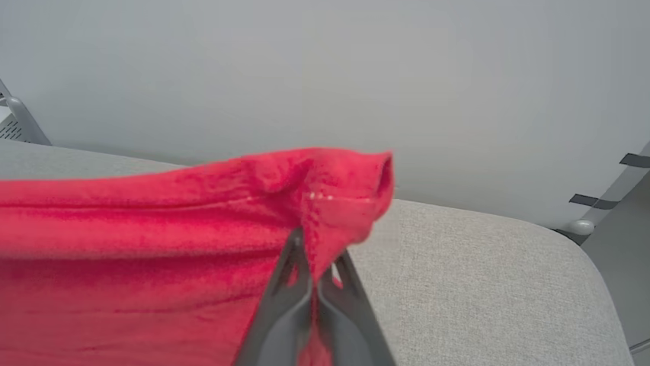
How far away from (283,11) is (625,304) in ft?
3.309

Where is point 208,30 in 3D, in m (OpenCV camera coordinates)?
(-0.175, -0.228, 0.561)

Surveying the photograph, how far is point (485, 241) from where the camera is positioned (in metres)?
0.462

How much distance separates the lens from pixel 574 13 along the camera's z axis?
0.431 metres

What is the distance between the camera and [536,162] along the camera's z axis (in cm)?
58.7

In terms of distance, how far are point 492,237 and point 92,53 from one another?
71.6 cm

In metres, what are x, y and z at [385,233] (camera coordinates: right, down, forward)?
(0.073, 0.061, 0.451)

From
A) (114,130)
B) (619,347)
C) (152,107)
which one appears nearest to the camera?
(619,347)

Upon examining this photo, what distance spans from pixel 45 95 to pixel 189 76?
39.7 cm

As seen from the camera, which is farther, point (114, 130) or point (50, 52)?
point (114, 130)

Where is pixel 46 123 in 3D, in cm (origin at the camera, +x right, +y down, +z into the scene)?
(-66.3, -14.4, 84.3)

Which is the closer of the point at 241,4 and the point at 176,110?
the point at 241,4

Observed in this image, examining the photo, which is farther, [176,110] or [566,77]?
[176,110]

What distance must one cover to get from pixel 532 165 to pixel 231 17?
1.638 ft

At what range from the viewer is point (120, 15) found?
1.905 ft

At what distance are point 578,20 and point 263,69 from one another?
1.341ft

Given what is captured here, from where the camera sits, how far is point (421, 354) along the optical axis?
13.67 inches

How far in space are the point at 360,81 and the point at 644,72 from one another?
0.341 m

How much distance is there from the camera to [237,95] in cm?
63.9

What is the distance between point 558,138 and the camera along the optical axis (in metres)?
0.548

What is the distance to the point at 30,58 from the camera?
70.0cm

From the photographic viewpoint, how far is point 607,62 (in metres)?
0.459

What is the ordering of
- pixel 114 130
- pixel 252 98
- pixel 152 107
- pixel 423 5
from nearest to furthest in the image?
pixel 423 5, pixel 252 98, pixel 152 107, pixel 114 130
